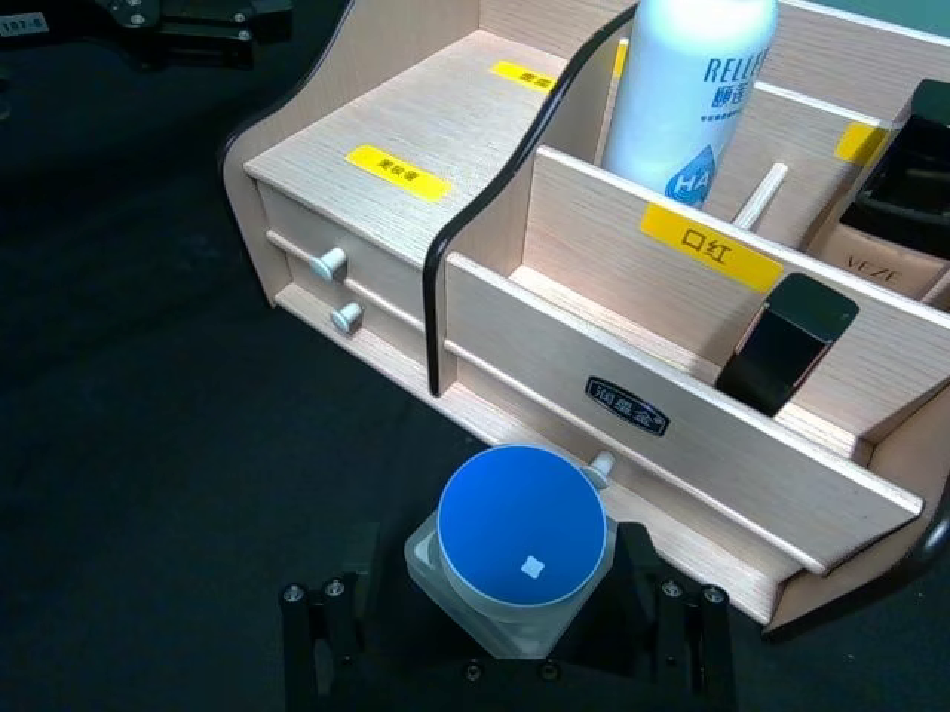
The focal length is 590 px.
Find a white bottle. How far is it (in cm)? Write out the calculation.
Location: (690, 89)
Edge pixels: (627, 59), (742, 107)
Apparent size = √((742 − 627)² + (107 − 59)²) = 125 px
True size ≈ 4.1 cm
Depth = focal length × true size ÷ apparent size = 590 × 4.1 ÷ 125 = 19.4 cm
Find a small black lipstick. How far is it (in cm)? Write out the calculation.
Location: (785, 346)
Edge pixels: (747, 404), (825, 287)
Apparent size = √((825 − 747)² + (404 − 287)²) = 141 px
True size ≈ 4.0 cm
Depth = focal length × true size ÷ apparent size = 590 × 4.0 ÷ 141 = 16.7 cm
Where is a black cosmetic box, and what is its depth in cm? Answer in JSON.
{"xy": [928, 165], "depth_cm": 17.1}
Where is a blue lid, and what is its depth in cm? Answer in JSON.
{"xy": [520, 542], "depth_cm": 19.2}
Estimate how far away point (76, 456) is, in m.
0.25
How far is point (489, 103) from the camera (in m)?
0.28
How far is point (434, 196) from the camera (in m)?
0.24
